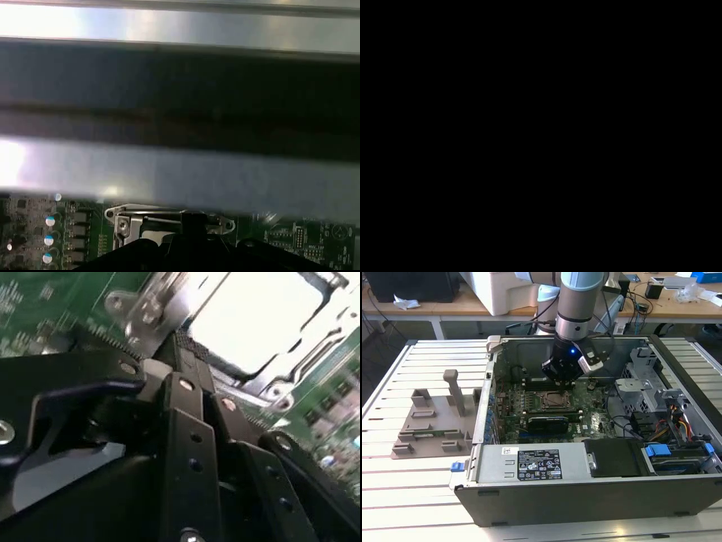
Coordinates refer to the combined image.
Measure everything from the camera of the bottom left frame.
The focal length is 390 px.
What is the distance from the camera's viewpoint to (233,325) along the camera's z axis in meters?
0.158

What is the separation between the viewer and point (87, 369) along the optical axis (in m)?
0.103

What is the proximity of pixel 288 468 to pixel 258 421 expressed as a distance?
86 mm

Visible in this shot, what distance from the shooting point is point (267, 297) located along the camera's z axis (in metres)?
0.152

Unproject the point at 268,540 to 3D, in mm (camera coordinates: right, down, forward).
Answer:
(17, 26, 80)

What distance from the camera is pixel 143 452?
10.8 cm

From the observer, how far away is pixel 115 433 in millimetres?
114

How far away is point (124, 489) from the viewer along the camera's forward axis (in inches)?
3.16

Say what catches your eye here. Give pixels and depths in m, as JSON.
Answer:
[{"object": "cpu", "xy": [261, 307], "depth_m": 0.155}, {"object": "motherboard socket", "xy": [167, 282], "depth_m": 0.147}]

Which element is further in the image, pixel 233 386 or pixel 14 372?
pixel 233 386

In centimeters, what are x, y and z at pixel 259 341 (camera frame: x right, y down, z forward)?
(3.3, -2.7, 16.5)

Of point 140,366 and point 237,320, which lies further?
point 237,320

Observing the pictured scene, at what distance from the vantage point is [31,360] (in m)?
0.094

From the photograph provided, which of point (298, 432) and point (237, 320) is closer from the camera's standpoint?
point (237, 320)

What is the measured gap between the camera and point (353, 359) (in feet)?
0.598

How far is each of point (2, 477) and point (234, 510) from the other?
0.051 meters

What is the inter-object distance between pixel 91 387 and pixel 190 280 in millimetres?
69

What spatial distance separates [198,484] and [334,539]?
4.4 centimetres
